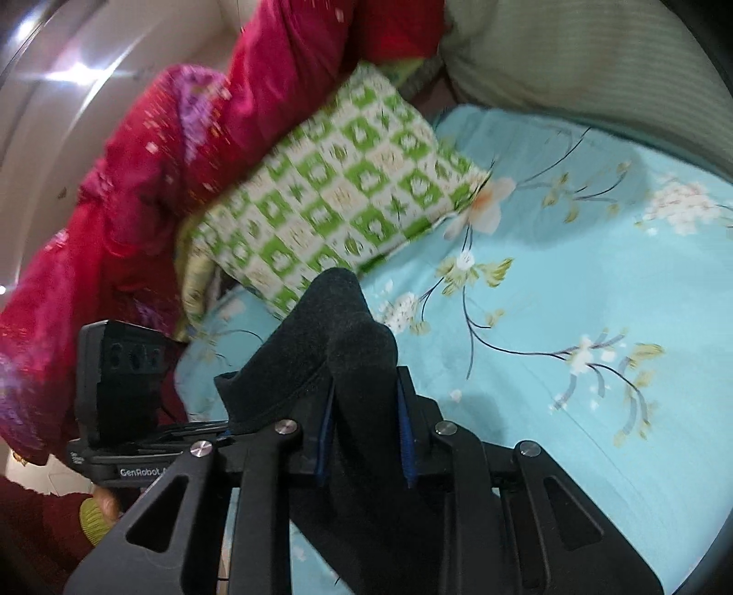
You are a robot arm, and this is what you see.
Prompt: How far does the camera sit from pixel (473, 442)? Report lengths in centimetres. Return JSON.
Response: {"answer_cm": 7.1}

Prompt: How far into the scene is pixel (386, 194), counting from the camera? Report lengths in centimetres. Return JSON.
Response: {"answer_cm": 31.1}

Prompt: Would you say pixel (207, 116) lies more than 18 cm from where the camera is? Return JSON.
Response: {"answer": true}

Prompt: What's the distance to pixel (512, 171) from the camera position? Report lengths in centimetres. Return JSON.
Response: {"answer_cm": 27.2}

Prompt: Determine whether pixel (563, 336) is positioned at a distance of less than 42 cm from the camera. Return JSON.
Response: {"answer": true}

